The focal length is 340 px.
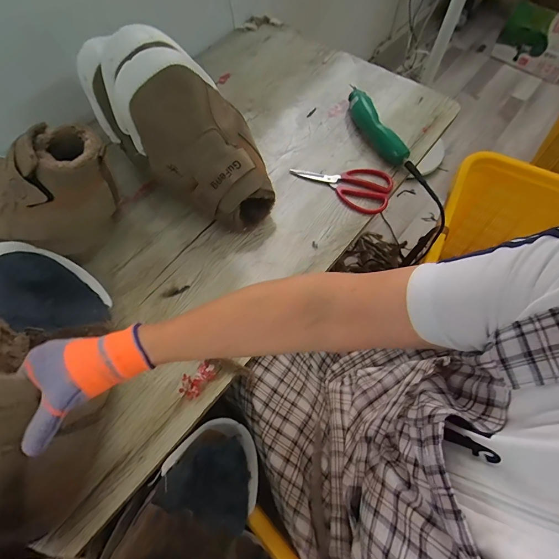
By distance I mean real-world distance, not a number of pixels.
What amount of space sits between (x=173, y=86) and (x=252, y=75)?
41.7 centimetres

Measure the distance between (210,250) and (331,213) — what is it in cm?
22.6

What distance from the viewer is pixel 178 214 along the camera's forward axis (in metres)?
0.61

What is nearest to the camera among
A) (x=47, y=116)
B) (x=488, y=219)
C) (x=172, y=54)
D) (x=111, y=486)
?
(x=111, y=486)

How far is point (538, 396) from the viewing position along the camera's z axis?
20.5cm

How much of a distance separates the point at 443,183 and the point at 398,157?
0.70 metres

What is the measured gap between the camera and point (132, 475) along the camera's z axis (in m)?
0.41

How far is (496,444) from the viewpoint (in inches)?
8.07

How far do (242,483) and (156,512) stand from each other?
14.0 centimetres

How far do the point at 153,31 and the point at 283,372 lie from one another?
1.749 ft

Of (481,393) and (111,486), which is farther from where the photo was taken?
(111,486)

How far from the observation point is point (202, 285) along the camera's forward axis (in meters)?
0.55

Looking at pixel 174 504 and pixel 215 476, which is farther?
pixel 215 476

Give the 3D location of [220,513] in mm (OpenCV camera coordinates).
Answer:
(-86, 340, 491)

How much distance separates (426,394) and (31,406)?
352 mm

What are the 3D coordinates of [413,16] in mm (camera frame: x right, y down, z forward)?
(563, -1105, 1420)

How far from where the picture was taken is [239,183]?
528 millimetres

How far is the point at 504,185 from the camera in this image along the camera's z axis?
34.27 inches

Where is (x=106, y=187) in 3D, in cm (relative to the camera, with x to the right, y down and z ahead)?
(-24.4, -12.9, 47.5)

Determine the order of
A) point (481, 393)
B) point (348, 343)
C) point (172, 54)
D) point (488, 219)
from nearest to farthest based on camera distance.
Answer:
point (481, 393)
point (348, 343)
point (172, 54)
point (488, 219)

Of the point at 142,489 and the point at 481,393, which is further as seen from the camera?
the point at 142,489

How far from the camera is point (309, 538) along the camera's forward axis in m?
0.39

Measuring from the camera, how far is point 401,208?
4.023 ft
